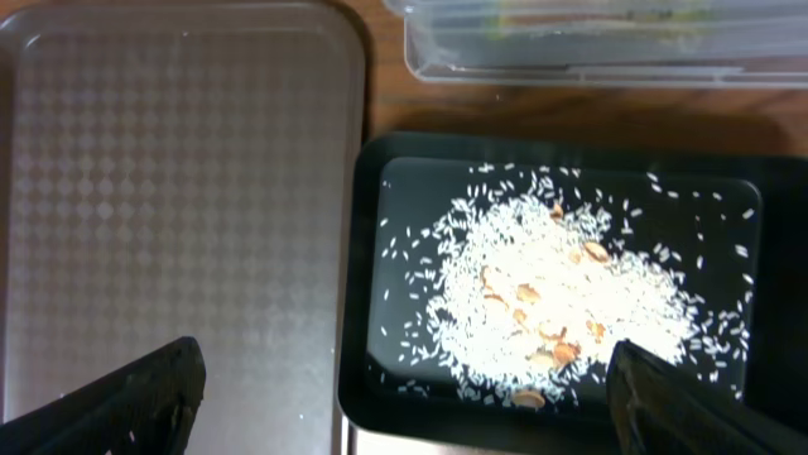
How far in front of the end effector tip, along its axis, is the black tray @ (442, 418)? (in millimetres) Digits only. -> 122
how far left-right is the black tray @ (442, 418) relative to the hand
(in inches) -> 1.1 to the right
